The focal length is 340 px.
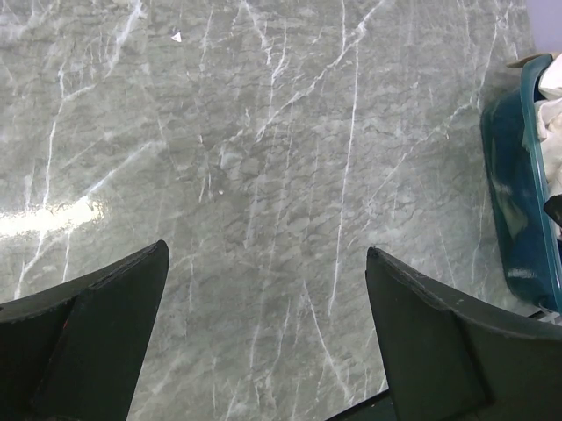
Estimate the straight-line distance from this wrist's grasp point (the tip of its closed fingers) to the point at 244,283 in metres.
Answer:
0.198

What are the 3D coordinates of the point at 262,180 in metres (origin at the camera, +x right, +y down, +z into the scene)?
(-0.017, -0.034, 0.357)

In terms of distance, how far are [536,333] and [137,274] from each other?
111 mm

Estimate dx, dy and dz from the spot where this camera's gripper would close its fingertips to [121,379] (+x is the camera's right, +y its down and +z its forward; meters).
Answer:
(-0.044, 0.035, -0.041)

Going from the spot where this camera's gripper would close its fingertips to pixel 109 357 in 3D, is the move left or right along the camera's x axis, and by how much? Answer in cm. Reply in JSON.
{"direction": "left", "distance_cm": 4.4}

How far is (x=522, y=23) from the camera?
0.572 meters

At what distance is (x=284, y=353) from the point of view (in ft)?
1.139

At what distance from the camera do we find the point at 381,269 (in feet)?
0.417

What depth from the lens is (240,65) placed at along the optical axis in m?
0.361

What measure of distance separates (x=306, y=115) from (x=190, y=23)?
0.151m

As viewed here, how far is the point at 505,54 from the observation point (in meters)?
0.545

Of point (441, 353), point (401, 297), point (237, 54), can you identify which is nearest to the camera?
point (441, 353)

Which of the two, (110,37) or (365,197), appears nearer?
(110,37)

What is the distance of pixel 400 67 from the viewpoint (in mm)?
450

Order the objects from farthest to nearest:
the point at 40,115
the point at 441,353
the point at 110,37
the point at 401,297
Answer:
the point at 110,37 → the point at 40,115 → the point at 401,297 → the point at 441,353

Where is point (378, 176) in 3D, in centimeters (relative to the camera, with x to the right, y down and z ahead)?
(11.9, -4.4, 41.6)

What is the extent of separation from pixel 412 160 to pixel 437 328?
0.394 metres

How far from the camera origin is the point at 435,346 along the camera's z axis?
83 mm

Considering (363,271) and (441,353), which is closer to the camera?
(441,353)

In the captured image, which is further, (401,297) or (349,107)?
(349,107)

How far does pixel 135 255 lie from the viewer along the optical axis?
0.125 meters

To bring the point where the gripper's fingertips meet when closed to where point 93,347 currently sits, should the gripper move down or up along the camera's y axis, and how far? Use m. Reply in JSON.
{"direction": "down", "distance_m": 0.019}

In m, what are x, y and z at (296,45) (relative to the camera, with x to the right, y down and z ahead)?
(0.019, -0.192, 0.390)

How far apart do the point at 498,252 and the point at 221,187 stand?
40.7cm

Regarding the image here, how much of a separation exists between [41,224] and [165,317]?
128 mm

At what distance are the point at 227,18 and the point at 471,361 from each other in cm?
38.7

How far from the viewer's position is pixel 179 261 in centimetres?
31.6
